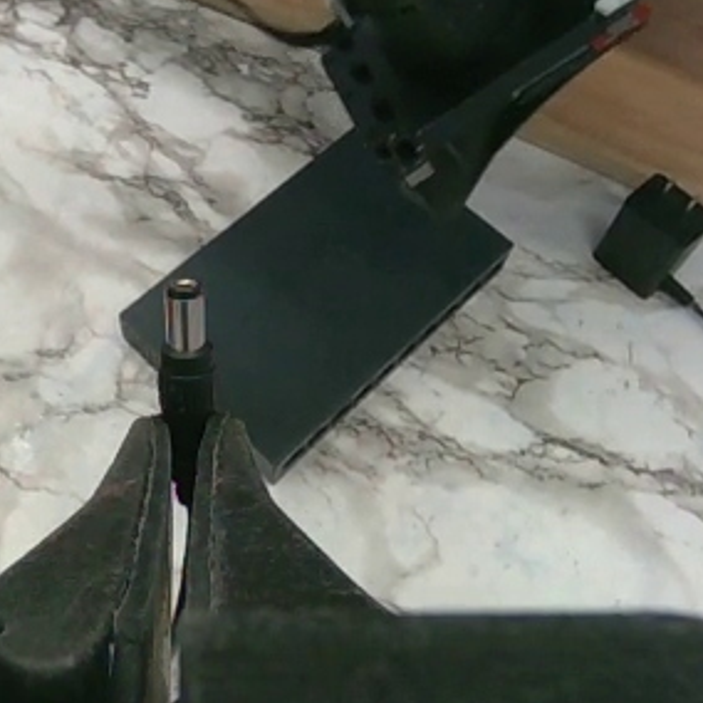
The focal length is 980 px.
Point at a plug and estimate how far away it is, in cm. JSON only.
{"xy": [659, 224], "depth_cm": 43.3}
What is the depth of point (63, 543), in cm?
9.6
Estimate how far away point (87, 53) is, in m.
0.542
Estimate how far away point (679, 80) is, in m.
0.519
